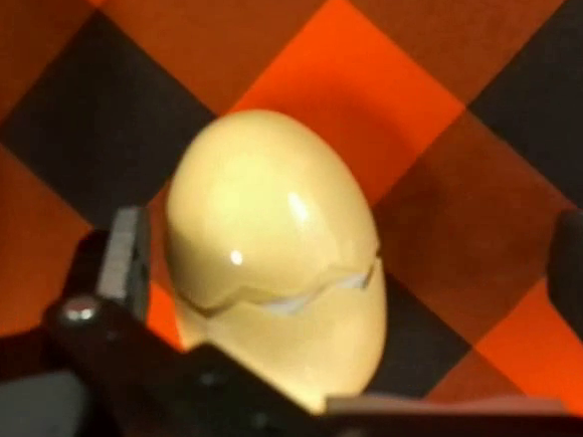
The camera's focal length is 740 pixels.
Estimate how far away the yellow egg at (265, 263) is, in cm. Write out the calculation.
Physical size ≈ 4.2 cm
Edge pixels: (170, 277), (379, 247)
Size in the image = sqrt((379 - 170)^2 + (277 - 247)^2) = 211 px
Depth = focal length * physical size / size in the image = 740 * 4.2 / 211 = 14.7 cm
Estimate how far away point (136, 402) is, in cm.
9.5
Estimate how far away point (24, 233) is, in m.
0.180
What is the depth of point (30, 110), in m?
0.177
